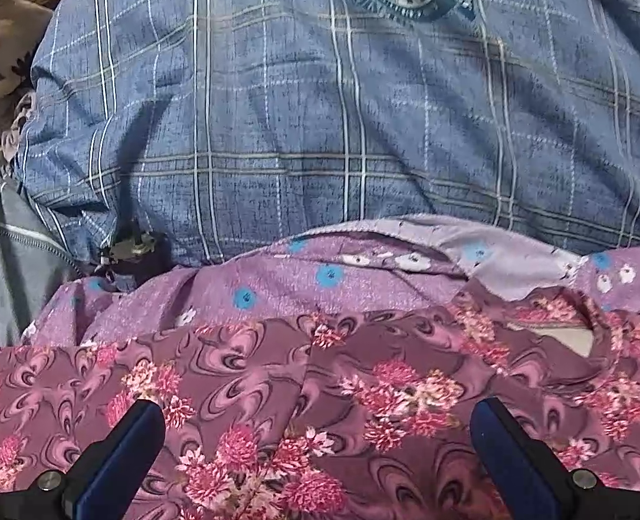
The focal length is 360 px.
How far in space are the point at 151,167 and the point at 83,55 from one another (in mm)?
204

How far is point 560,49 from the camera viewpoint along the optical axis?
0.246 metres

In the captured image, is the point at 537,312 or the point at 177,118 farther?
the point at 177,118

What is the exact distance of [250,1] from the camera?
28.8cm

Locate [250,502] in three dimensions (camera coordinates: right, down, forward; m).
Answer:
(-0.030, 0.105, 0.131)

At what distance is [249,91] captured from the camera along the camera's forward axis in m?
0.306

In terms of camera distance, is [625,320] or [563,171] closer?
[625,320]

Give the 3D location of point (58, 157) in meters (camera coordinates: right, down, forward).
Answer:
(-0.311, -0.132, 0.342)

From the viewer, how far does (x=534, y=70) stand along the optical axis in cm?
25.6

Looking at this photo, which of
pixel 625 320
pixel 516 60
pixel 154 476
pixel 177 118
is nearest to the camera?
pixel 154 476

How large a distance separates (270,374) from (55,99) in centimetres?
43.9

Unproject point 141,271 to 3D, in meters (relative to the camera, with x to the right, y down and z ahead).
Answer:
(-0.180, 0.008, 0.337)

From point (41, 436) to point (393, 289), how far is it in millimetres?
272

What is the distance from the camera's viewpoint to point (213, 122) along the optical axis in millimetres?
320

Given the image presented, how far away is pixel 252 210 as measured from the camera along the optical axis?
0.334 meters

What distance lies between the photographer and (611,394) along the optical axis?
157 mm

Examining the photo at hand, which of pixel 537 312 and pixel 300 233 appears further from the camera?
pixel 300 233

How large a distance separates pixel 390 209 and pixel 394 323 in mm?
123

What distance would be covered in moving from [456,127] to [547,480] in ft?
0.938

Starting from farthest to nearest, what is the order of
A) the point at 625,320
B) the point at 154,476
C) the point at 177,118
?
the point at 177,118
the point at 625,320
the point at 154,476

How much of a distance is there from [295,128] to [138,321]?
208 millimetres

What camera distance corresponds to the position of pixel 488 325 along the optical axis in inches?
8.37

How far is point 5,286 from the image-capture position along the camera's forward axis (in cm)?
25.2
